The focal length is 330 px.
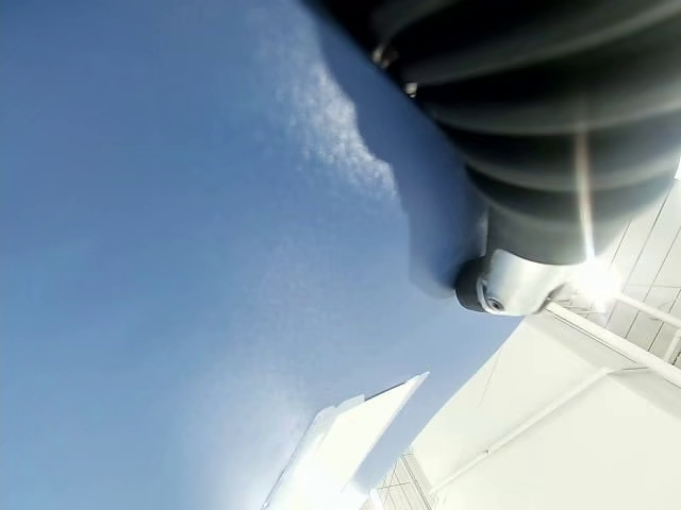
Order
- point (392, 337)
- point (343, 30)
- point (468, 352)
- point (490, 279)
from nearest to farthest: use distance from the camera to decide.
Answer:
point (343, 30), point (490, 279), point (392, 337), point (468, 352)

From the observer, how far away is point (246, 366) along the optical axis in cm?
8.1

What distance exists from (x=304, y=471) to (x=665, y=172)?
0.484ft

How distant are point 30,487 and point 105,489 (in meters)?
0.016

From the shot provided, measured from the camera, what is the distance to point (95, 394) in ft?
0.201

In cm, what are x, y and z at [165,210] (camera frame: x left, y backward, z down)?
(2.8, -5.1, -0.9)

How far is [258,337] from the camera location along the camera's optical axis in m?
0.078

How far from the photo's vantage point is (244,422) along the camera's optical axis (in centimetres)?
9.5

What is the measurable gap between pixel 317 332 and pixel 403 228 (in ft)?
0.119

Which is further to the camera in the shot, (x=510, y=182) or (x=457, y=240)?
(x=457, y=240)

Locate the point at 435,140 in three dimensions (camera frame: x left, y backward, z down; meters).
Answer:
(-0.019, -0.071, -0.028)

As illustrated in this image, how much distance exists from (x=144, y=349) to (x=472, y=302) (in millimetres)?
91

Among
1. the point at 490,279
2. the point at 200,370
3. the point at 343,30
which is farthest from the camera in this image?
the point at 490,279

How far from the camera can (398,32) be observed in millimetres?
54

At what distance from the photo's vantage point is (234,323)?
71 mm

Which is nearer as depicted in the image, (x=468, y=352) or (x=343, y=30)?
(x=343, y=30)

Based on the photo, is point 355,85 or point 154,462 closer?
point 355,85

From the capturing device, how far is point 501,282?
90mm

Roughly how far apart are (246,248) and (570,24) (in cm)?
6.3

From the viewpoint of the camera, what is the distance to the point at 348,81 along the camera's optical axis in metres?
0.055

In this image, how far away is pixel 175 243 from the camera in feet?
0.178

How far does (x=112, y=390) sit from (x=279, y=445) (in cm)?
6.9

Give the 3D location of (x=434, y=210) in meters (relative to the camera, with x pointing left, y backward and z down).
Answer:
(-0.023, -0.088, -0.016)
